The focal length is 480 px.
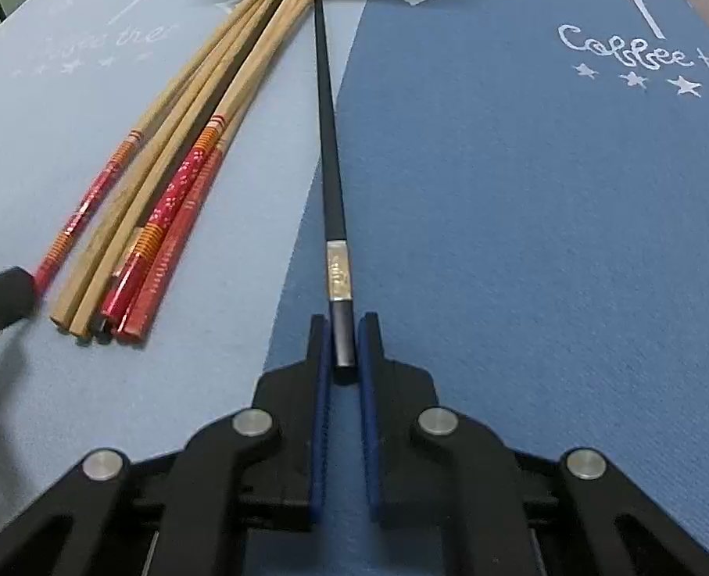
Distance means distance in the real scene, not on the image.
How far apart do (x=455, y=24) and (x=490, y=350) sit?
17.3 cm

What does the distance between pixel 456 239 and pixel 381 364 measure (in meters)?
0.060

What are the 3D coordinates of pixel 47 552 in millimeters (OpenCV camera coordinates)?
(-43, 41, 51)

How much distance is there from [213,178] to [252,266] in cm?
4.3

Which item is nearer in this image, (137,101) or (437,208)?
(437,208)

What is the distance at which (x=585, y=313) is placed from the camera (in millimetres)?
129

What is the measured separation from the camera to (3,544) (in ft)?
0.155

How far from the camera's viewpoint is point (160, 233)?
151mm

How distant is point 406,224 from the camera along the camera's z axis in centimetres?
15.1

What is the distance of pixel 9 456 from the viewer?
11.6 cm

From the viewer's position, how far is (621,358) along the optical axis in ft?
0.397

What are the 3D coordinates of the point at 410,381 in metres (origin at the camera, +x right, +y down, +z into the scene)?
(0.011, 0.019, 0.097)

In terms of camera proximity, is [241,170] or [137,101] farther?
[137,101]

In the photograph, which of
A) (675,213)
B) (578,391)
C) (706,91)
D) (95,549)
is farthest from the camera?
(706,91)

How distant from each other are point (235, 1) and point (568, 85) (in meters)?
0.201

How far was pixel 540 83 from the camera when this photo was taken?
184 mm

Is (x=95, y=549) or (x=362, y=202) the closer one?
(x=95, y=549)

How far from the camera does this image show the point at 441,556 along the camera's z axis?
0.101 meters

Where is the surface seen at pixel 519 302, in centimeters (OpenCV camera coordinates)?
(4.8, 0.5, 13.4)

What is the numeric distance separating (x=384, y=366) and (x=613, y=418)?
67 mm

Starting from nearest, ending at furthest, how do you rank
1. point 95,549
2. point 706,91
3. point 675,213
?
point 95,549
point 675,213
point 706,91

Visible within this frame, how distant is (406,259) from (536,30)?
157mm

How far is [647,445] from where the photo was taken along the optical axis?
10.7 centimetres
